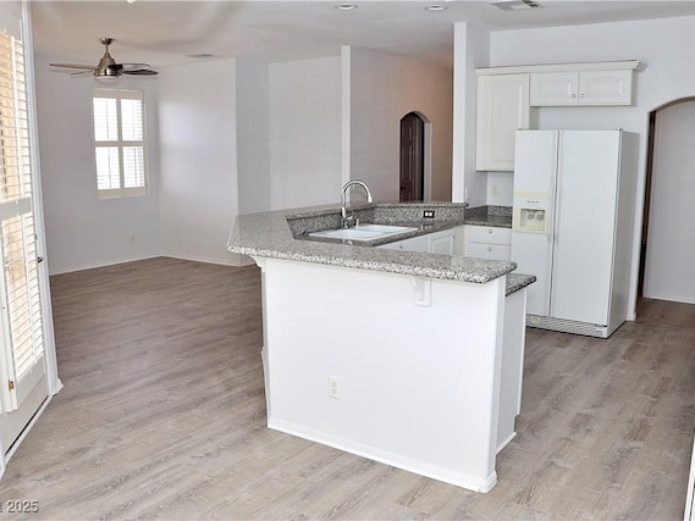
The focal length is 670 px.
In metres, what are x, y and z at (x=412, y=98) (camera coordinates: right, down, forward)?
(0.76, -1.91, 7.93)

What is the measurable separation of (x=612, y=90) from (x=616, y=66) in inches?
7.4

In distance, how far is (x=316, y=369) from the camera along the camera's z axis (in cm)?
337

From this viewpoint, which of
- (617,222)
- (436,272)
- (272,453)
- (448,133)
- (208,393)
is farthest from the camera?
(448,133)

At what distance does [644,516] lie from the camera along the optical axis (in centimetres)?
274

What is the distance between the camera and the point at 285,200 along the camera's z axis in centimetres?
856

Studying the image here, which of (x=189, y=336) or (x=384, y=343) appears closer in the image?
(x=384, y=343)

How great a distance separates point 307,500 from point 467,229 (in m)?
3.37

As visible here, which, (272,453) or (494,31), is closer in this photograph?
(272,453)

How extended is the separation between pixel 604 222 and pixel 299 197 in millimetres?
4150

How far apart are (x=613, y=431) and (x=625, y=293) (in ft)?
8.00

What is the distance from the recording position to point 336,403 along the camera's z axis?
3338 millimetres

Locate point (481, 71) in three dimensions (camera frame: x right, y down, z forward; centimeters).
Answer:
(116, -164, 581)

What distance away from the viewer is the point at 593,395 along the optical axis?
407cm

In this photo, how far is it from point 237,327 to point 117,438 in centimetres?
215

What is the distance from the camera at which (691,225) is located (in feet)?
20.4

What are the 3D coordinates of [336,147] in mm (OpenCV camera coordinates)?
(-129, -1335, 7922)

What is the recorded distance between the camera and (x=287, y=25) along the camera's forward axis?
18.7ft

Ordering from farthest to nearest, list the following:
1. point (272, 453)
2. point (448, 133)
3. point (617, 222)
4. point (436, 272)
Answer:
1. point (448, 133)
2. point (617, 222)
3. point (272, 453)
4. point (436, 272)

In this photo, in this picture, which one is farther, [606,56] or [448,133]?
[448,133]

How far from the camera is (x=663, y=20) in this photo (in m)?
5.30

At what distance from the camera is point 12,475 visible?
3096 millimetres

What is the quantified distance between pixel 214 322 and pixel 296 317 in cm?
256
